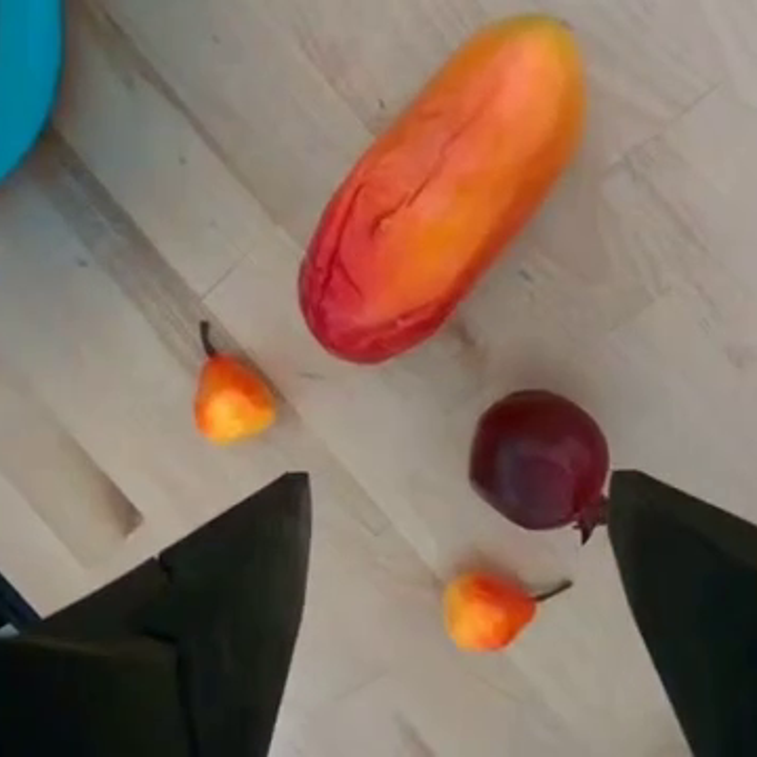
If the dark red fruit at (541, 444) were pushed a little toward the right edge of the frame, would it get farther from the centre?
Answer:
Yes
Does the dark red fruit at (541, 444) lie within pixel columns width / 2 to width?
Answer:
Yes
